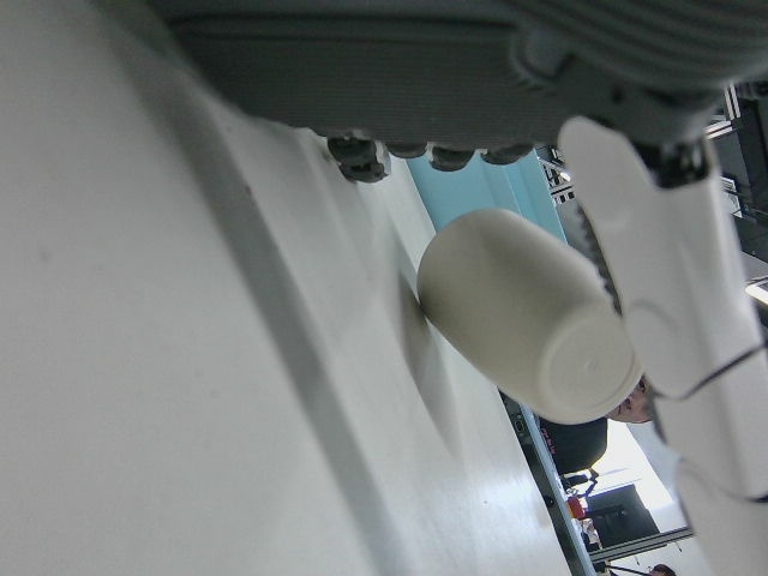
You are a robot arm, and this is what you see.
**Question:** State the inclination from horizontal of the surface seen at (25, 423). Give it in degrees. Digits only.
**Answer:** 0

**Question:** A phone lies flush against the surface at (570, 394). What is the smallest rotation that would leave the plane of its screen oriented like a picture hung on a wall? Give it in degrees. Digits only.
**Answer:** 14

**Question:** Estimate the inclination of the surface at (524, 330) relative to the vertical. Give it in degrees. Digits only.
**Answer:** 29

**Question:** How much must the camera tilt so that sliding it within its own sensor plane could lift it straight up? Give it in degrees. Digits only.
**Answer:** 12

